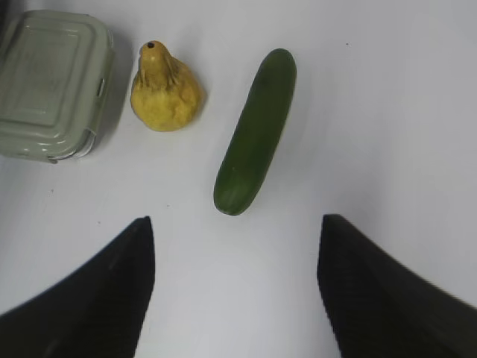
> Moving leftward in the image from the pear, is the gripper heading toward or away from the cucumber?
away from
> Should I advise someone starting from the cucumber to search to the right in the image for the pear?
no
